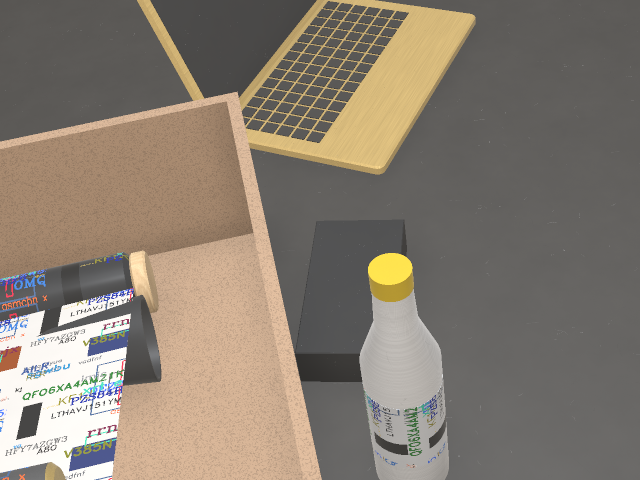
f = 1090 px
Query: Let me know the depth of the bottle at <402, 379>.
Result: ~30.4 inches
Query: Can you tell if the box at <341, 296> is closer to the camera than the laptop at <314, 69>?
Result: yes
Query: Figure out whether the point at <81, 155> or the point at <384, 21> is nearer the camera.
Result: the point at <81, 155>
Query: Depth-wise, the point at <159, 61> or the point at <295, 453>: which comes first?
Result: the point at <295, 453>
Query: Which one is deeper in the image, the point at <289, 150> or the point at <326, 255>?
Result: the point at <289, 150>
